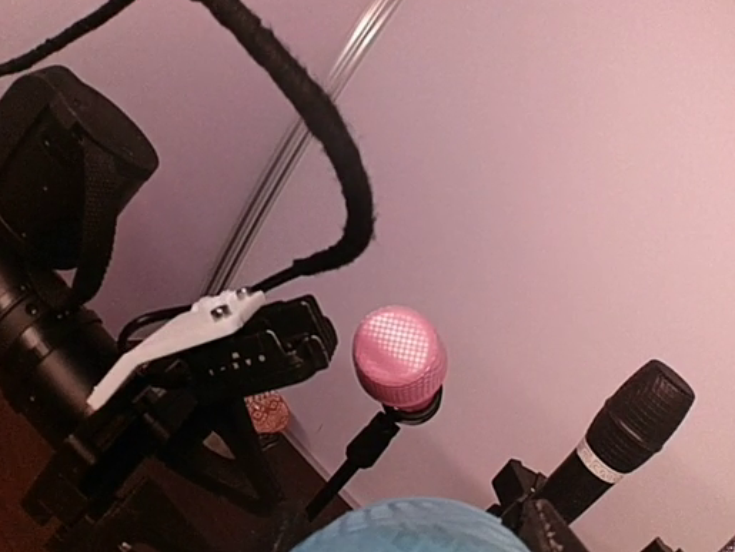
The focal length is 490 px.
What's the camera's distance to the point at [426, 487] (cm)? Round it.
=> ~64 centimetres
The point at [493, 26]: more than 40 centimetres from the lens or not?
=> yes
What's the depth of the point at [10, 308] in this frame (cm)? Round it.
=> ~16 centimetres
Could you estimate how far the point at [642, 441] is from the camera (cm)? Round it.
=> ~23 centimetres
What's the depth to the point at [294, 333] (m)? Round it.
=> ~0.16 metres
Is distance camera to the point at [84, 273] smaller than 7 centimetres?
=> no
